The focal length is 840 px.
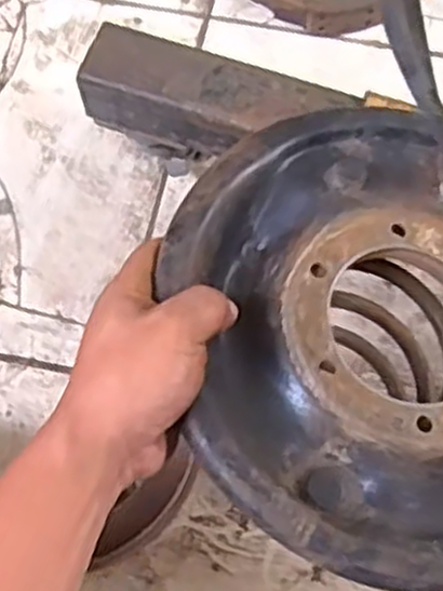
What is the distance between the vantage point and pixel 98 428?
371mm

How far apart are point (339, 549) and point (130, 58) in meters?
0.447

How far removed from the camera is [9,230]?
81.6 centimetres

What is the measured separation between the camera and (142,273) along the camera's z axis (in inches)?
17.04

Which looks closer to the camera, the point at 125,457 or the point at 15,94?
the point at 125,457

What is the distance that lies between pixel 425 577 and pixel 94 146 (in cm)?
57.7

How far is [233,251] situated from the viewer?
0.475 m

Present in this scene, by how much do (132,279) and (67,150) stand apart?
44.7 centimetres

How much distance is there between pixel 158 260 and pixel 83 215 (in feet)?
1.324

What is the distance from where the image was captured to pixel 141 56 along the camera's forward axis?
68.9cm

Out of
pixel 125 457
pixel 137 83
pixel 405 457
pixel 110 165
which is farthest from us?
pixel 110 165

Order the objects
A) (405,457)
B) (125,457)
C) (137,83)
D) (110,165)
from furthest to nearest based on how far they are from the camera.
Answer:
1. (110,165)
2. (137,83)
3. (405,457)
4. (125,457)

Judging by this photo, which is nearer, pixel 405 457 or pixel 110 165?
pixel 405 457

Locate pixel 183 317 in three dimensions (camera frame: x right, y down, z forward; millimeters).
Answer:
(-18, 10, 396)

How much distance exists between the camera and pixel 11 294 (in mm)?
794

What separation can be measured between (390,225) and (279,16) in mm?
466

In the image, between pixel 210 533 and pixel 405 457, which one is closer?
pixel 405 457

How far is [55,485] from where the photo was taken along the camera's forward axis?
14.17 inches

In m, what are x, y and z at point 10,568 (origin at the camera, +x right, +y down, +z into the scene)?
(-0.084, 0.108, 0.338)

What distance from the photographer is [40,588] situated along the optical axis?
1.120 feet

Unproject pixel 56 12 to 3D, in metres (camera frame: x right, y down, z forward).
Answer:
(-0.176, -0.303, 0.903)

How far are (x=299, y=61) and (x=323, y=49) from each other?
0.027 meters

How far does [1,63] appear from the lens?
34.78 inches
